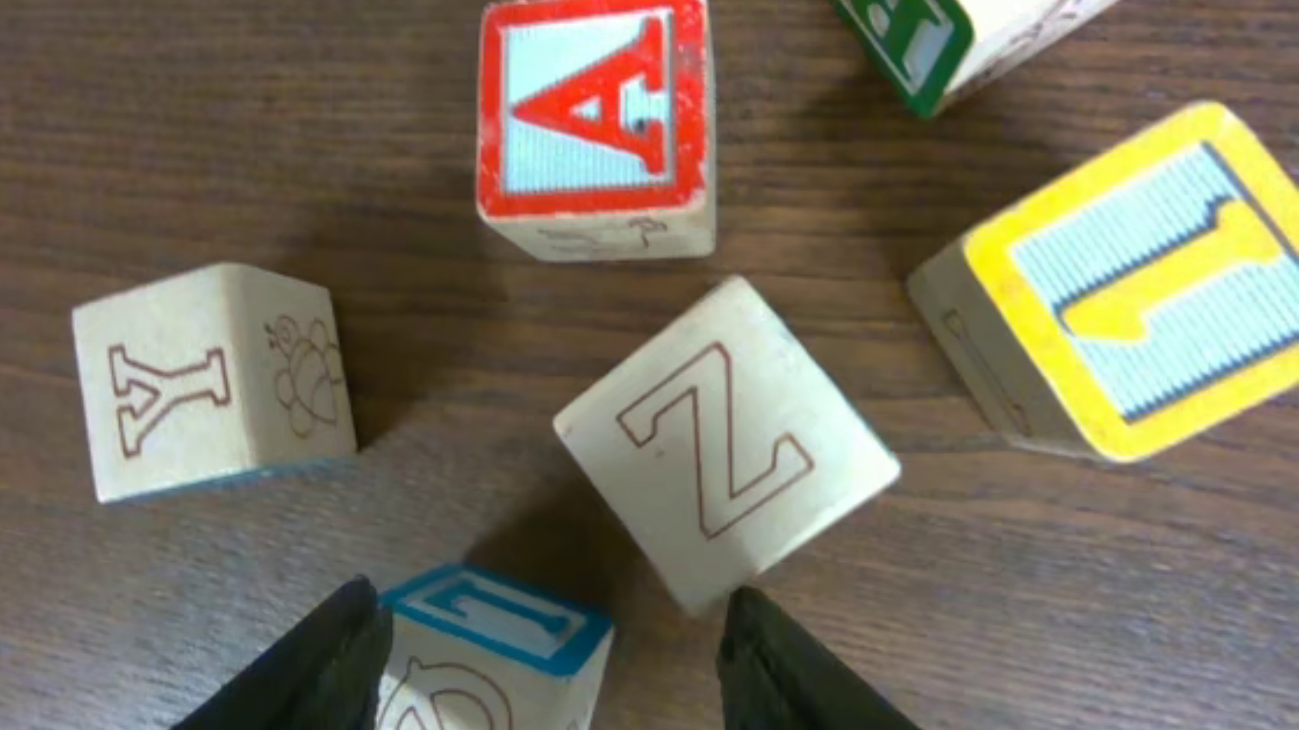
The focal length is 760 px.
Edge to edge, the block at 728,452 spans 29mm.
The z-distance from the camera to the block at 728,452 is 90mm.
